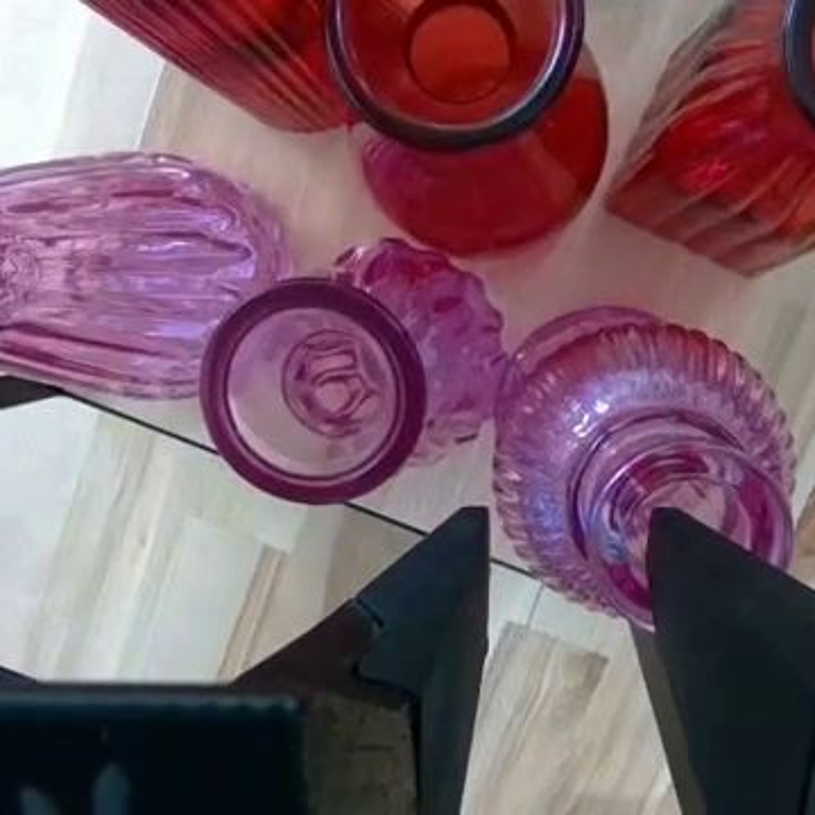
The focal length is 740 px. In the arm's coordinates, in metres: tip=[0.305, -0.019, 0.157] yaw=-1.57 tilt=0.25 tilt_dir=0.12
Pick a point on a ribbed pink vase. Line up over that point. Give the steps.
Ribbed pink vase: pixel (644, 453)
Going straight down, the gripper lands at: (579, 538)
Offset right in the image ≈ 0.010 m
Offset up in the image ≈ 0.013 m
Image right, in the arm's axes = (cos(yaw), sin(yaw)) = (cos(-1.57), sin(-1.57)) = (0.001, -1.000)
Image up, in the arm's axes = (-sin(yaw), cos(yaw)) = (1.000, 0.001)
Move = offset right * image right + offset up * image up = 0.010 * (0.001, -1.000) + 0.013 * (1.000, 0.001) = (0.013, -0.010) m
Goal = tip + move = (0.305, -0.019) + (0.013, -0.010) = (0.318, -0.029) m
Length of the move = sqrt(0.013^2 + (-0.010)^2) = 0.016 m
Lined up to begin with (within 0.02 m)? 0.016 < 0.02, so yes
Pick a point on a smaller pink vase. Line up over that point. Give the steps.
Smaller pink vase: pixel (327, 388)
Going straight down, the gripper lands at: (579, 538)
Offset right in the image ≈ -0.041 m
Offset up in the image ≈ 0.022 m
Image right, in the arm's axes = (cos(yaw), sin(yaw)) = (cos(-1.57), sin(-1.57)) = (0.001, -1.000)
Image up, in the arm's axes = (-sin(yaw), cos(yaw)) = (1.000, 0.001)
Move = offset right * image right + offset up * image up = -0.041 * (0.001, -1.000) + 0.022 * (1.000, 0.001) = (0.022, 0.041) m
Goal = tip + move = (0.305, -0.019) + (0.022, 0.041) = (0.327, 0.022) m
Length of the move = sqrt(0.022^2 + 0.041^2) = 0.047 m
Lined up to begin with (within 0.02 m)? 0.047 >= 0.02, so no
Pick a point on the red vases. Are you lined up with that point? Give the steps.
Red vases: pixel (460, 103)
Going straight down, the gripper lands at: (579, 538)
Offset right in the image ≈ -0.020 m
Offset up in the image ≈ 0.071 m
Image right, in the arm's axes = (cos(yaw), sin(yaw)) = (cos(-1.57), sin(-1.57)) = (0.001, -1.000)
Image up, in the arm's axes = (-sin(yaw), cos(yaw)) = (1.000, 0.001)
Move = offset right * image right + offset up * image up = -0.020 * (0.001, -1.000) + 0.071 * (1.000, 0.001) = (0.071, 0.020) m
Goal = tip + move = (0.305, -0.019) + (0.071, 0.020) = (0.376, 0.001) m
Length of the move = sqrt(0.071^2 + 0.020^2) = 0.074 m
Lined up (within 0.02 m)? 0.074 >= 0.02, so no
